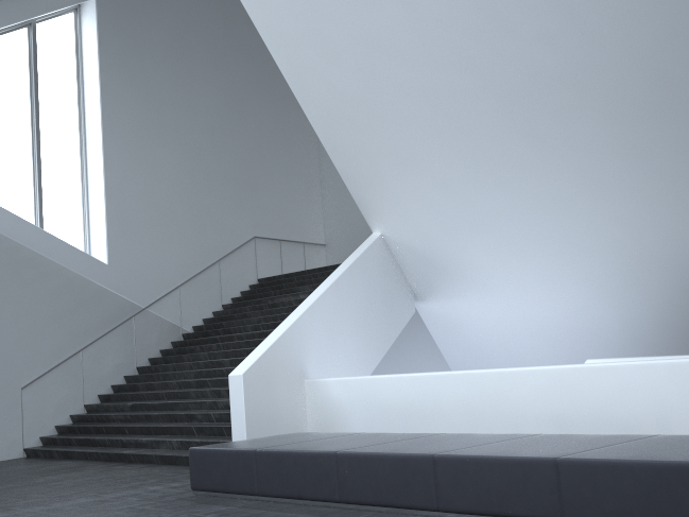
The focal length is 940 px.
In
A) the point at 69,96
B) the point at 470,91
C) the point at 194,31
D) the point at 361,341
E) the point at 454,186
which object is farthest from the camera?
the point at 194,31

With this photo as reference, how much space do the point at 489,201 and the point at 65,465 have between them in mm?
8019

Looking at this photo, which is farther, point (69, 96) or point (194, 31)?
point (194, 31)

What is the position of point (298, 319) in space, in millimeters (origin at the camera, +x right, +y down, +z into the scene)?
(-699, 927, 14485)

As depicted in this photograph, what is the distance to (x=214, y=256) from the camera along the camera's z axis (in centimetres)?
2302

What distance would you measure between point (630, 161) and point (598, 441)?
5.74 metres

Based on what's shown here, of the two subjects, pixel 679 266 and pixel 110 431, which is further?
pixel 110 431

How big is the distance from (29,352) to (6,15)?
6592mm

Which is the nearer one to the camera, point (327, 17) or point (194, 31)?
point (327, 17)

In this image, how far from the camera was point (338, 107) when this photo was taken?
15.3m

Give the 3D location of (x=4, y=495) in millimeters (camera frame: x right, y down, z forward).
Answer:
(-4224, 2943, 11835)

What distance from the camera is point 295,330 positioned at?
47.1 ft

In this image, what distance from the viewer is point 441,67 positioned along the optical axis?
12833mm

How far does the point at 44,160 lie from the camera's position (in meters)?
19.6

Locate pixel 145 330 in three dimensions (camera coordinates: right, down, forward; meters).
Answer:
(-4.34, 1.58, 20.71)

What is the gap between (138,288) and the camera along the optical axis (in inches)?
813

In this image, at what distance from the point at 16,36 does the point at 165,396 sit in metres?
8.11

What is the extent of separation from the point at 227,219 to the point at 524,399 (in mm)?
13557

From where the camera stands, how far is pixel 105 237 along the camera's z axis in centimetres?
2005

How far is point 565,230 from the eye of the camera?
14381mm

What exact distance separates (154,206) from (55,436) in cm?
598

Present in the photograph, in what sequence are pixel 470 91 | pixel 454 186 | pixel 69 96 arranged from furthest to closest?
pixel 69 96, pixel 454 186, pixel 470 91

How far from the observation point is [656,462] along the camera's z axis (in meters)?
5.97
